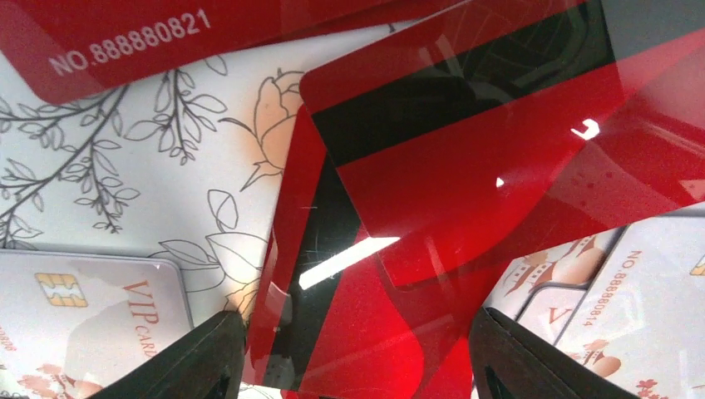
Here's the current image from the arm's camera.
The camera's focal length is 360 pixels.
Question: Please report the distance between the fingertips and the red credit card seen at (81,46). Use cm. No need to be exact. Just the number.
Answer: 8

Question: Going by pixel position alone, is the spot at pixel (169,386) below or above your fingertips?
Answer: below

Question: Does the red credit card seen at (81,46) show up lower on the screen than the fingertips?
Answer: no

